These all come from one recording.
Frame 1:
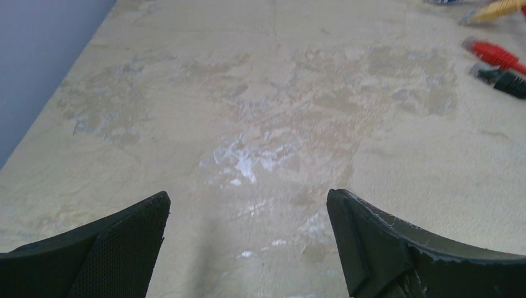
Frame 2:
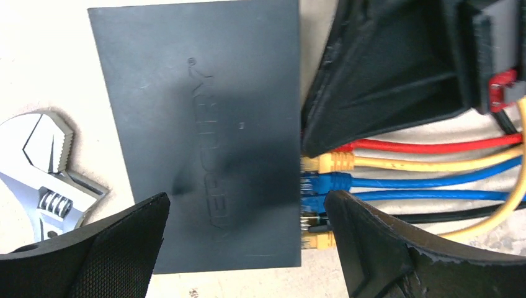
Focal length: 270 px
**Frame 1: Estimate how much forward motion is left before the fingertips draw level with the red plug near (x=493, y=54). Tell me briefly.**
Roughly 12.8 cm.

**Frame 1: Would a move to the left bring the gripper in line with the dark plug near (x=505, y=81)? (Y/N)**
N

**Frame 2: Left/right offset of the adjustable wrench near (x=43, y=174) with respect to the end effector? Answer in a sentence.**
I'd say 12.8 cm left.

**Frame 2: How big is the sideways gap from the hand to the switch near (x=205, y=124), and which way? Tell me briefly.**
Roughly 2.5 cm left.

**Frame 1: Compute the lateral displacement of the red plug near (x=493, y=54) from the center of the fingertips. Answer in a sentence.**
My estimate is 20.0 cm right.

